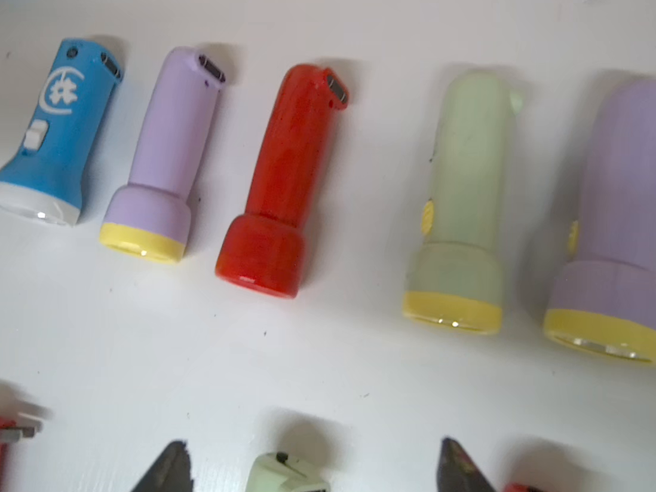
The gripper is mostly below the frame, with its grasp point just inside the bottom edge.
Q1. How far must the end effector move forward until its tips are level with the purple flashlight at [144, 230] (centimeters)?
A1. 13.6 cm.

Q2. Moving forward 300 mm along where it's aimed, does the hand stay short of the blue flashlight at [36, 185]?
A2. No.

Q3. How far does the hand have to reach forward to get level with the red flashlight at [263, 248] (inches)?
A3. 4.7 in.

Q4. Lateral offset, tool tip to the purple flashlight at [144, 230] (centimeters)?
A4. Left by 9.6 cm.

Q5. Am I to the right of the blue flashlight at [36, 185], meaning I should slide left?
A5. Yes.

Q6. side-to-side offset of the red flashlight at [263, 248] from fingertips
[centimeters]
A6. Left by 2.8 cm.

